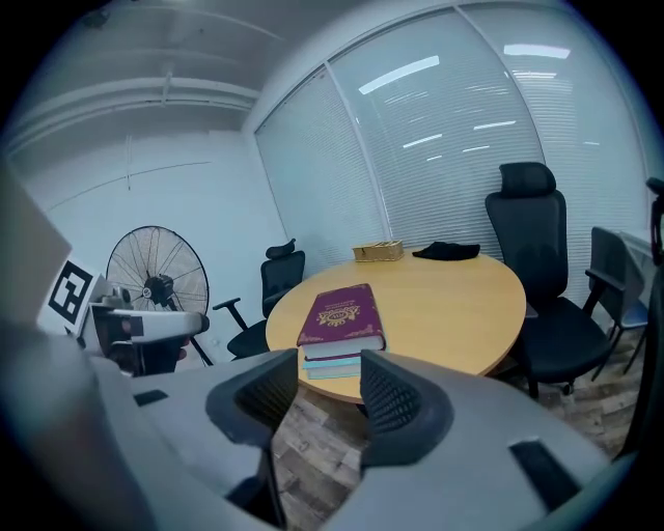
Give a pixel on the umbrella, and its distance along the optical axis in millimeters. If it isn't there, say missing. missing
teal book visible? Yes.
